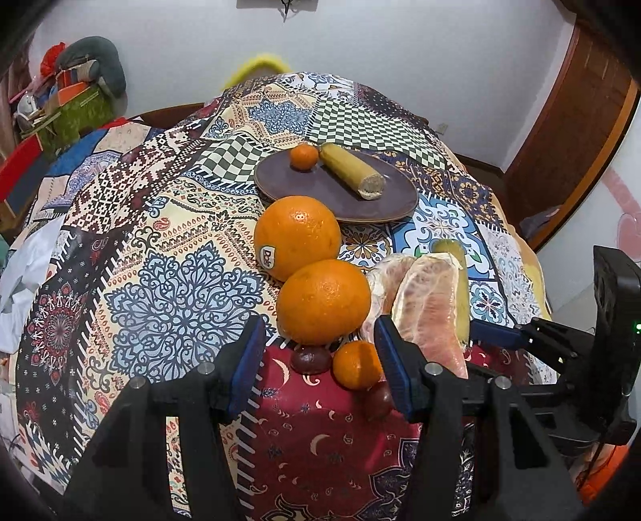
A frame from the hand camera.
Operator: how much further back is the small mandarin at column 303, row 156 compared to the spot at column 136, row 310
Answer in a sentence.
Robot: Relative to the spot at column 136, row 310, the small mandarin at column 303, row 156 is further back by 5.8 in.
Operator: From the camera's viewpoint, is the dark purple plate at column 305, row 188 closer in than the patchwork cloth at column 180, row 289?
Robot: no
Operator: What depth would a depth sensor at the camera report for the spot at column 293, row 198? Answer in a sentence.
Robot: Relative to the camera, the spot at column 293, row 198 sits at a depth of 6.8 in.
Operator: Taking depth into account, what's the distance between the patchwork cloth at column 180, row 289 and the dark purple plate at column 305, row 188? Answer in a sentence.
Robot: Measured point to point, the patchwork cloth at column 180, row 289 and the dark purple plate at column 305, row 188 are 6.7 in apart.
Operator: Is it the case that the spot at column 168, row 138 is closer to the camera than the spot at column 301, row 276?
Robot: no
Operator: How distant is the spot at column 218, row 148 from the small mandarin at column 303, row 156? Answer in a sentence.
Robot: Between the small mandarin at column 303, row 156 and the spot at column 218, row 148, the distance is 4.4 in.
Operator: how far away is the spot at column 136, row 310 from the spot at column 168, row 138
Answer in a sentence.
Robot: The actual distance between the spot at column 168, row 138 and the spot at column 136, row 310 is close to 10.7 in.
